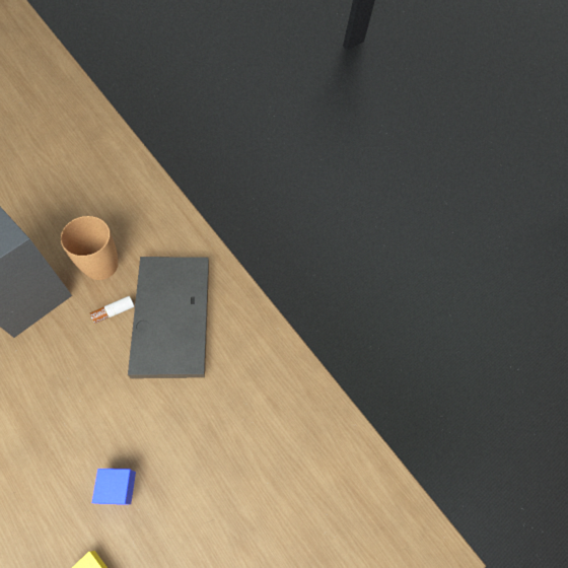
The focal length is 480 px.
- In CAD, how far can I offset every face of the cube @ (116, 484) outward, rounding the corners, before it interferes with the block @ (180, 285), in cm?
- 14 centimetres
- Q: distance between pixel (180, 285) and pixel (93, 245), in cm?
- 18 centimetres
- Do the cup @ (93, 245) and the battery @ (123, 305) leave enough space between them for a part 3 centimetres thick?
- yes
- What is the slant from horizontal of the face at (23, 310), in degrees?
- 90 degrees
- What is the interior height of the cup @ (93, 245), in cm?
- 10 centimetres
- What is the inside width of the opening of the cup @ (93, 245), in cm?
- 7 centimetres
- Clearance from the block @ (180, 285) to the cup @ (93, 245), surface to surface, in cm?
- 4 centimetres
